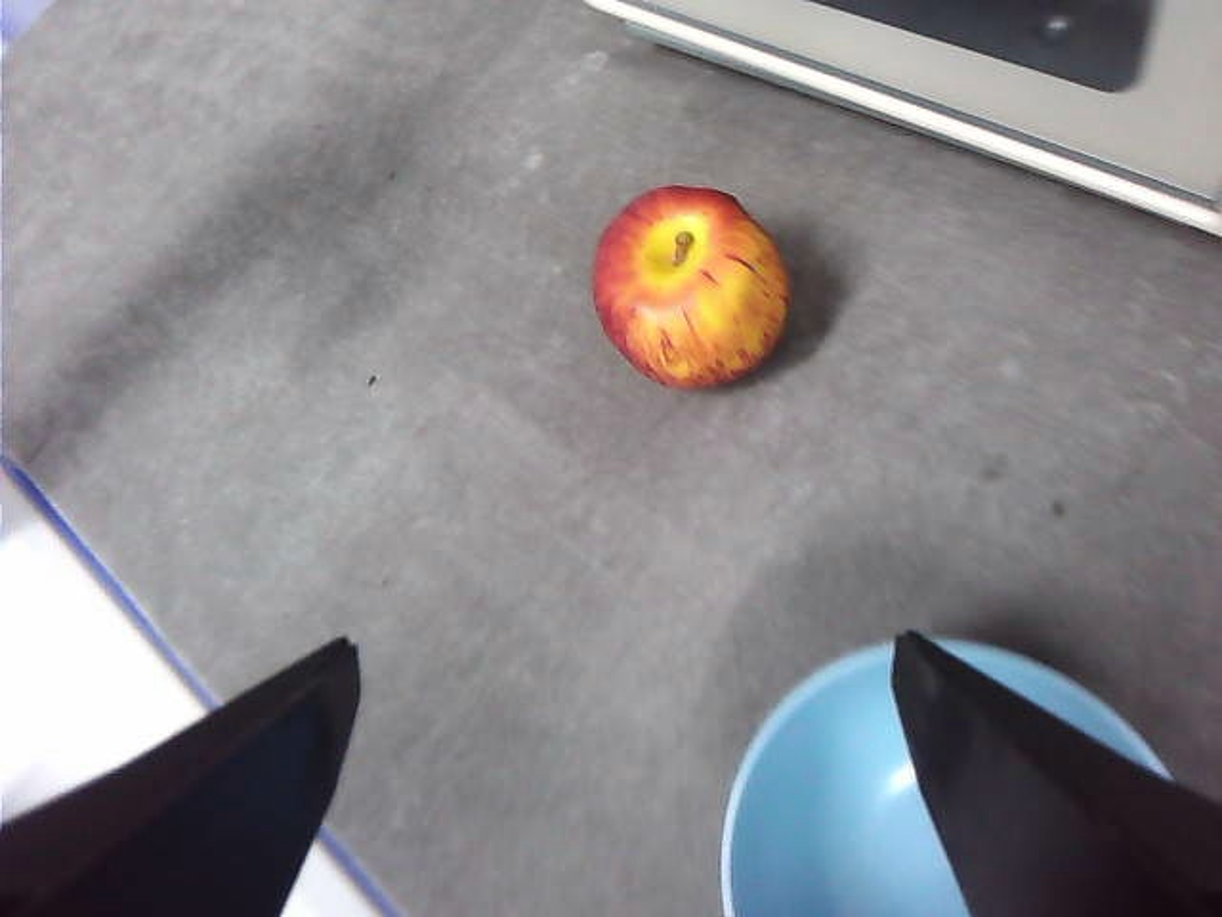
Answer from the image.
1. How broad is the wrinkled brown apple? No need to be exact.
wrinkled brown apple not visible
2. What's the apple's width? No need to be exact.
8 centimetres
